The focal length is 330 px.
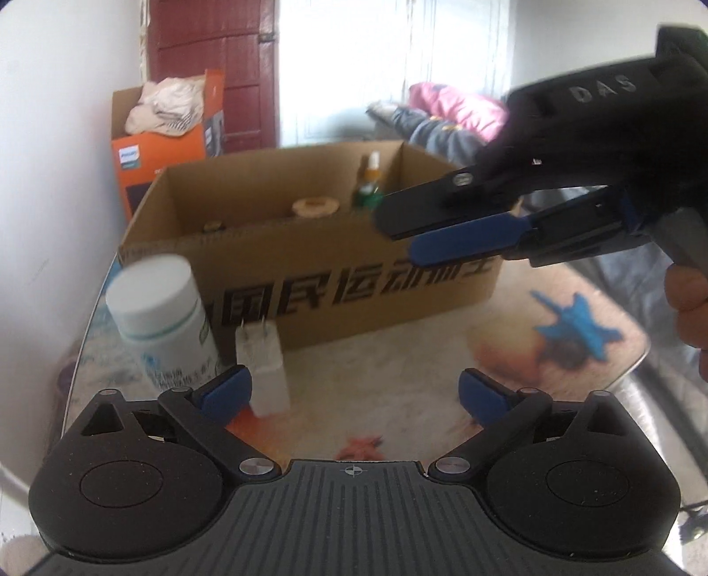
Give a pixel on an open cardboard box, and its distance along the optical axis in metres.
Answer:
[354,275], 0.227 metres

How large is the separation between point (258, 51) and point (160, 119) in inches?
35.23

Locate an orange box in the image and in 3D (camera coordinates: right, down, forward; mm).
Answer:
[173, 142], at (-690, -564, 1030)

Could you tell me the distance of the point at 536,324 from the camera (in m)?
0.29

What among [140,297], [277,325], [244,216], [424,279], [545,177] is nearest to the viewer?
[545,177]

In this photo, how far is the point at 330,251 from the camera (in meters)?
0.21

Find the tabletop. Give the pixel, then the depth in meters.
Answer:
(575, 337), 0.271 meters

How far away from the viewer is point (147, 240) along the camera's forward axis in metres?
0.21

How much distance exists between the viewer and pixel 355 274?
22.7cm

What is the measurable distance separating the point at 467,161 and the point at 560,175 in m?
0.67

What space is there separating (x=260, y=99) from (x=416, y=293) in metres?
1.91

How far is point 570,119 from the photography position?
6.6 centimetres

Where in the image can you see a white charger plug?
(266,368)

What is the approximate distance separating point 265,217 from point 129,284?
0.26 meters

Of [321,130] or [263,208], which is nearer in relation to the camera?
[263,208]

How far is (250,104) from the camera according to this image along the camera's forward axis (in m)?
1.67

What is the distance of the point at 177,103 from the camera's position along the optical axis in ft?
3.34

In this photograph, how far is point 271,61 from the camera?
1541mm

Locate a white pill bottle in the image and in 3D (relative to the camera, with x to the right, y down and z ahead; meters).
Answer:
(164, 319), at (-0.088, 0.013, 0.135)

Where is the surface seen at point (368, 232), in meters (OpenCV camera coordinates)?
(0.008, -0.038, 0.209)

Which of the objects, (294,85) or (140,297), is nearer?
(140,297)

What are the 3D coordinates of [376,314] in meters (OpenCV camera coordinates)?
(0.016, 0.018, 0.260)
